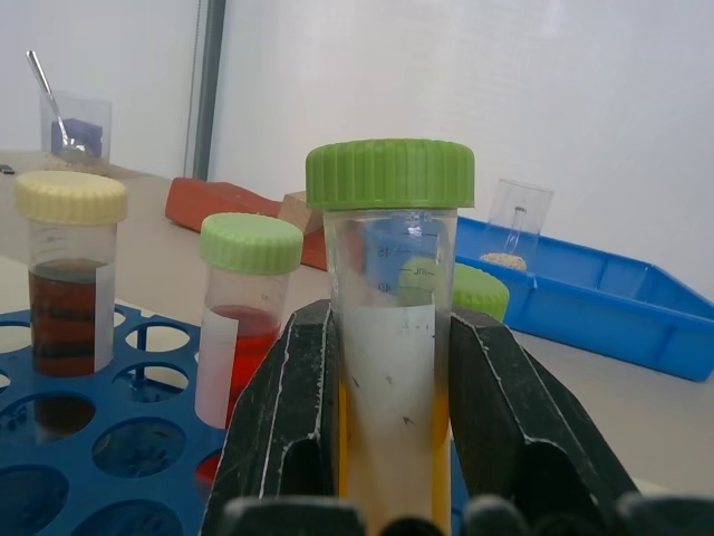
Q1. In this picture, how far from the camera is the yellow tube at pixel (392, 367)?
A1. ~81 mm.

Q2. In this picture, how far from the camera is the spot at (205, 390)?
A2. ~151 mm.

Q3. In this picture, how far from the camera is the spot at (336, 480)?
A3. ~62 mm.

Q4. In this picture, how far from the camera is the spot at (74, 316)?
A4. ~157 mm.

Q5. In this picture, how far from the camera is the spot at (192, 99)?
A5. ~895 mm.

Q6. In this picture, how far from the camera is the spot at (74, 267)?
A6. ~152 mm.

